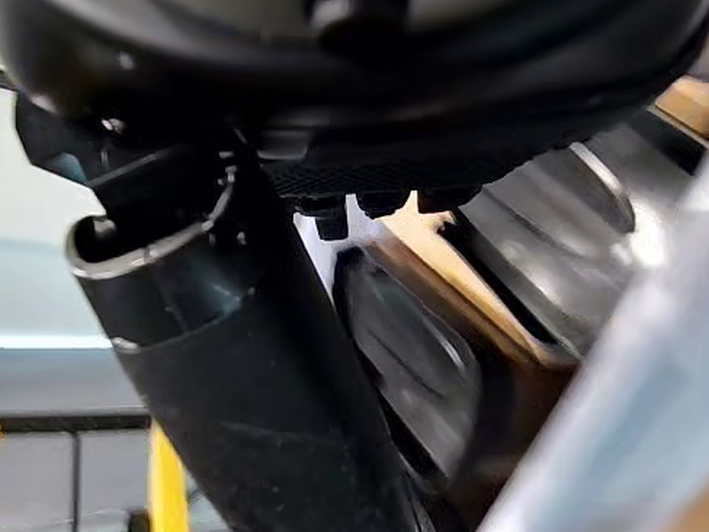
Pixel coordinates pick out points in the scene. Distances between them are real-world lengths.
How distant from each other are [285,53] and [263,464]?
57mm

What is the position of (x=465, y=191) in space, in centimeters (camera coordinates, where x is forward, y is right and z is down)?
(8.9, 2.2, -1.4)

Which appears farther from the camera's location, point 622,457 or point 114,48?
point 622,457

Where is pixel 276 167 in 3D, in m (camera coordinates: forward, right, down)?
(0.065, -0.011, -0.014)

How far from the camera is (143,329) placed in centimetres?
5.9

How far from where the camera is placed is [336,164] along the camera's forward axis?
2.62 inches

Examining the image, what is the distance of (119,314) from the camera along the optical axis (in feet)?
0.191

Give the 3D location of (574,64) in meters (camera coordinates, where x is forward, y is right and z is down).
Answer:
(0.054, 0.025, -0.023)

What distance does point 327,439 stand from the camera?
6.7cm

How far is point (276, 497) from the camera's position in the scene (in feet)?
0.225

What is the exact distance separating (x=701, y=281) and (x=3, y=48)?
212 mm

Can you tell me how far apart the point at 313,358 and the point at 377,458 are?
2.3 cm

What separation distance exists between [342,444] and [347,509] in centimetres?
1.4

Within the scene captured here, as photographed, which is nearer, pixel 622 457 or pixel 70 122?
pixel 70 122

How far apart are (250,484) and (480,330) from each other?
0.320m

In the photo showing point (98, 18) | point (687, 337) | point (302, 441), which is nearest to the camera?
point (98, 18)

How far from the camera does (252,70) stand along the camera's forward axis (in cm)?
5.0

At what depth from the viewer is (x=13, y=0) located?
1.75 inches

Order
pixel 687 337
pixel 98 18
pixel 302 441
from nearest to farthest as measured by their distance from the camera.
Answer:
1. pixel 98 18
2. pixel 302 441
3. pixel 687 337

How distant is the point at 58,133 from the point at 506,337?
0.357 meters

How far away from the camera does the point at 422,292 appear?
401 mm

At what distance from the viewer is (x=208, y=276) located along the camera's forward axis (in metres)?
0.058

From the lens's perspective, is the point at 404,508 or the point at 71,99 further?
the point at 404,508
